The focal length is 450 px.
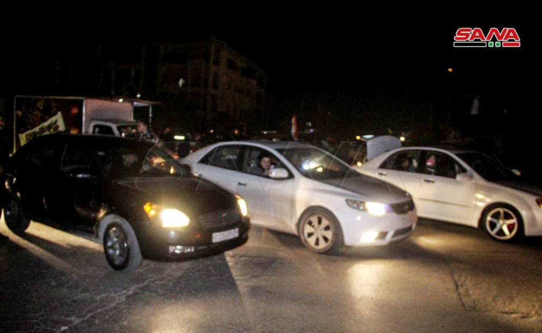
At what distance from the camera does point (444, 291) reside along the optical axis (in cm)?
480

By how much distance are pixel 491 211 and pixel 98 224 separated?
5799mm

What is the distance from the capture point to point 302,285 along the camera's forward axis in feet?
16.1

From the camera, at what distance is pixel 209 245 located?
5012mm

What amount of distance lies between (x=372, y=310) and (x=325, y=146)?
1011cm

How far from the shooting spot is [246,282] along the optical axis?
16.2ft

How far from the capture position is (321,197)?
608 cm

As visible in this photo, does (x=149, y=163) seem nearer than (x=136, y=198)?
No

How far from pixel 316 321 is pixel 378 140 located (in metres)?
6.59

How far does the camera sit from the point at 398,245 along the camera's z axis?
6637 mm

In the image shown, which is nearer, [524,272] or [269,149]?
[524,272]

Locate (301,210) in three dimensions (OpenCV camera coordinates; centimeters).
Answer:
(43, 61, 627)

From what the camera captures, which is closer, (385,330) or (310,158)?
(385,330)

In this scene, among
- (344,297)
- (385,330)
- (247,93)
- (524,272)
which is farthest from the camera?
(247,93)

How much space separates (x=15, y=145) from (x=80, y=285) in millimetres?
12710

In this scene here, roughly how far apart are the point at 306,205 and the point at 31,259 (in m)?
3.54

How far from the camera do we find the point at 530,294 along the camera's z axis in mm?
4773

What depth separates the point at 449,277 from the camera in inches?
207

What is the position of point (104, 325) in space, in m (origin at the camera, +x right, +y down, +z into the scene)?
(-1.40, 1.34, 3.78)

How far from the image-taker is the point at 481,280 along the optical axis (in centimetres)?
519

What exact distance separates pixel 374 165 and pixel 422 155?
3.23ft

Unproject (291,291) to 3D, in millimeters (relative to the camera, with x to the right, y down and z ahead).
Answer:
(218, 1307, 4684)

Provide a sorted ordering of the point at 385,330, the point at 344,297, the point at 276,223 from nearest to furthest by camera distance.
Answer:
the point at 385,330 < the point at 344,297 < the point at 276,223
